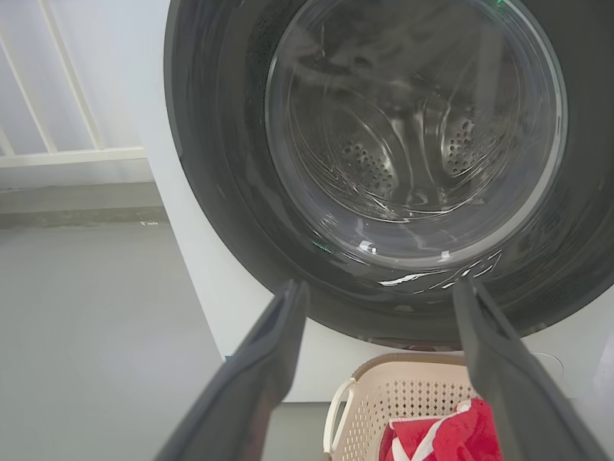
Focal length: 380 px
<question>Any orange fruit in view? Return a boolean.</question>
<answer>false</answer>
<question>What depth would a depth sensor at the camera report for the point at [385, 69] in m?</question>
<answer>Roughly 0.400 metres from the viewpoint.</answer>
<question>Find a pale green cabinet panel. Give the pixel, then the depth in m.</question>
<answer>I can't find the pale green cabinet panel in this picture.</answer>
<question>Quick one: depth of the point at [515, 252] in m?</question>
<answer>Roughly 0.403 metres.</answer>
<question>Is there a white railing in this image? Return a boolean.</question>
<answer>true</answer>
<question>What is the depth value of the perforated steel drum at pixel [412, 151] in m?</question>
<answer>The camera is 0.444 metres from the perforated steel drum at pixel [412, 151].</answer>
